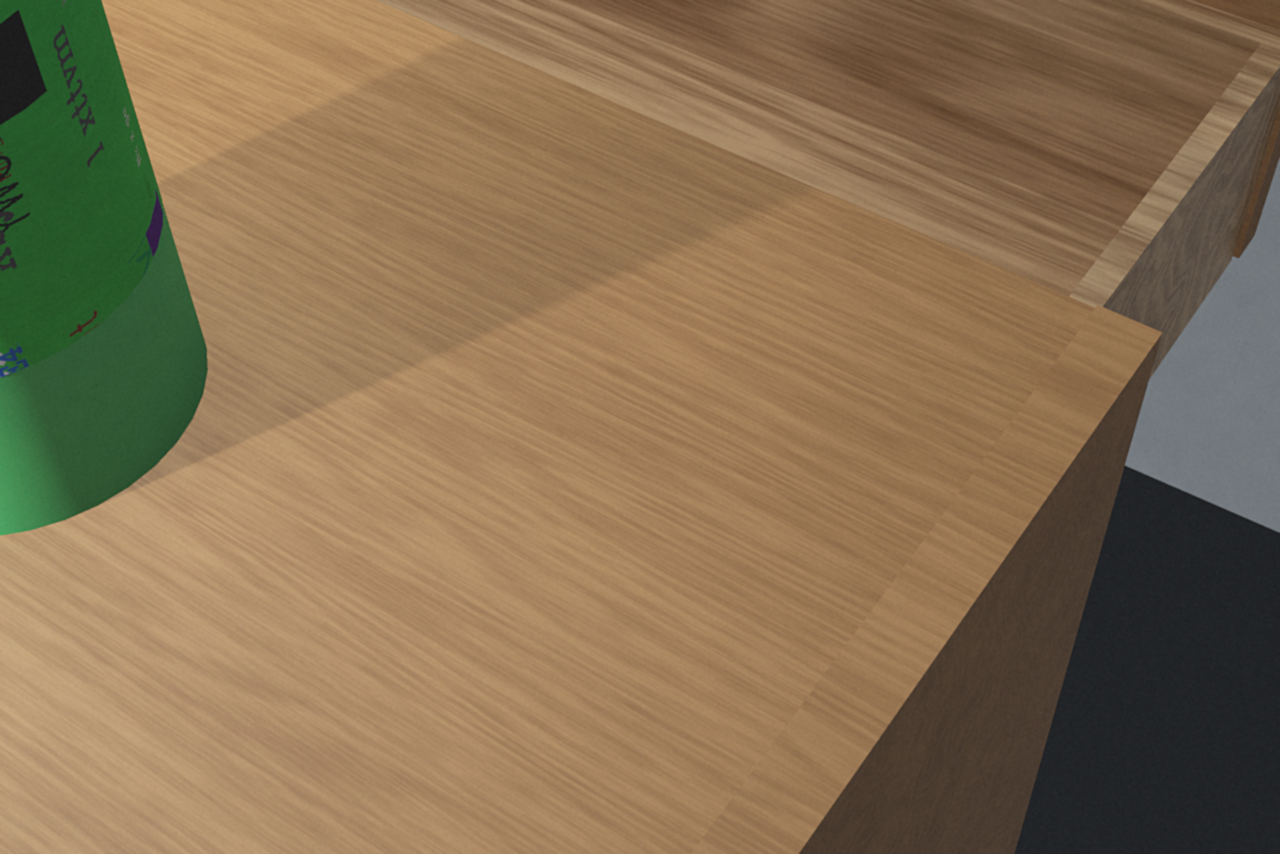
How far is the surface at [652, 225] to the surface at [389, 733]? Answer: Around 134 millimeters
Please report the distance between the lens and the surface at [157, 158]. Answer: Around 402 millimeters
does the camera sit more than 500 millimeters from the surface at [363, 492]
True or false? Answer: False
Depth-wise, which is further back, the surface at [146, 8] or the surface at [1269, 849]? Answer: The surface at [1269, 849]
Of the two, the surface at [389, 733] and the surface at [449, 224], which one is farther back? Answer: The surface at [449, 224]
